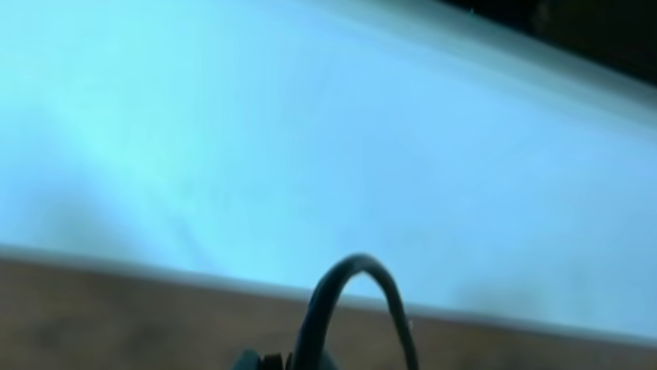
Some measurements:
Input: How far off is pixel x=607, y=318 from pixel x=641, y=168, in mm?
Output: Just about 360 mm.
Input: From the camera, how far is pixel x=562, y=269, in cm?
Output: Maybe 70.0 cm.
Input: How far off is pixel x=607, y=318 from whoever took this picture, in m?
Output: About 0.826 m from the camera.
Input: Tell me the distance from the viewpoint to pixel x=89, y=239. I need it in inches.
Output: Estimated at 20.0 in.
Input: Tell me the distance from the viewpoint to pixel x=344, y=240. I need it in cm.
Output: 57.7 cm, roughly.
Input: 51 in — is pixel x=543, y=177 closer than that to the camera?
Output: Yep
